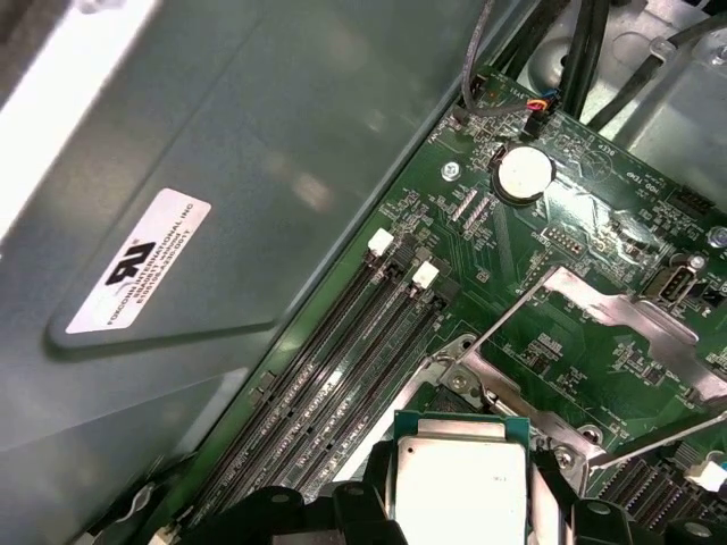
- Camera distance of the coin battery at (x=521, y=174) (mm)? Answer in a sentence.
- The z-distance from the camera to the coin battery at (x=521, y=174) is 170 mm.
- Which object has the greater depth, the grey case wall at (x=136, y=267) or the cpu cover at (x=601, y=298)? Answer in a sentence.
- Measured from the camera, the farther of the grey case wall at (x=136, y=267) and the cpu cover at (x=601, y=298) is the cpu cover.
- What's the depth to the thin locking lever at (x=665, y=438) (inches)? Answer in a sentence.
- Looking through the camera, the thin locking lever at (x=665, y=438) is about 5.1 in away.
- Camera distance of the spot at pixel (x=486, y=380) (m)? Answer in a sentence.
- The spot at pixel (x=486, y=380) appears at a camera distance of 0.168 m.
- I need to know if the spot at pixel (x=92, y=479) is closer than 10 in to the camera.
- yes
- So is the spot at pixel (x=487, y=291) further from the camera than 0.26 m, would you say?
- no
